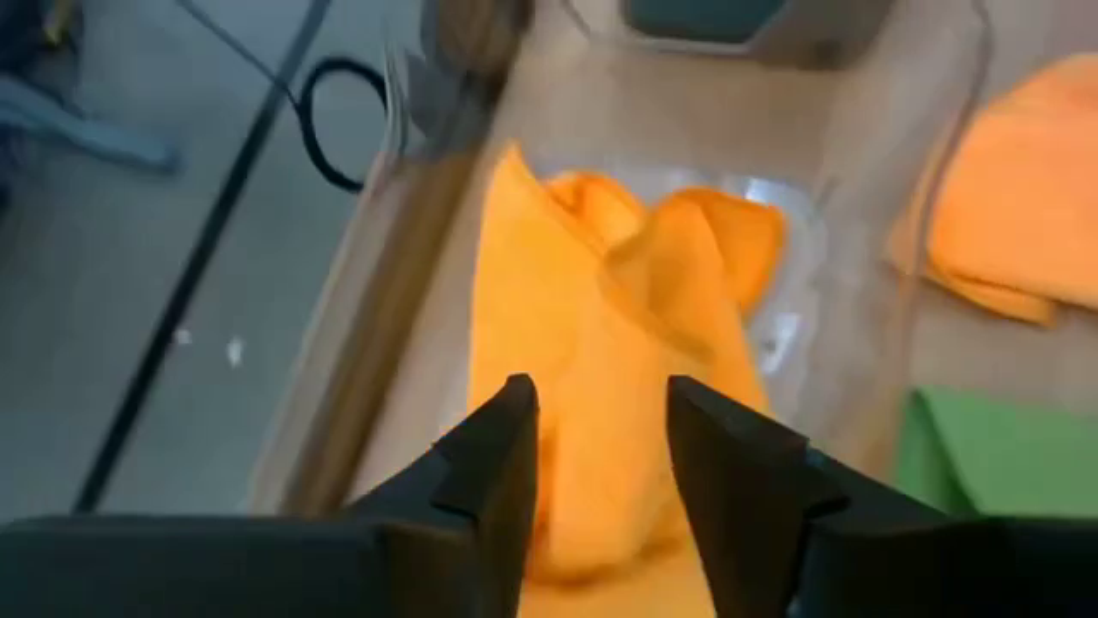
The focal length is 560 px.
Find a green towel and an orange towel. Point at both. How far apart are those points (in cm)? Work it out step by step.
Green towel: pixel (997, 457), depth ≈ 15.7 cm
Orange towel: pixel (1013, 248), depth ≈ 19.4 cm
Offset in the image plane ≈ 7.4 cm
Depth offset = 19.4 − 15.7 = 3.7 cm
Total distance = √(offset in the image plane² + depth offset²) = √(7.4² + 3.7²) = 8.3 cm
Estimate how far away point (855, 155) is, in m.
0.225
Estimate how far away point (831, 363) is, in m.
0.206
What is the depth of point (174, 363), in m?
1.408
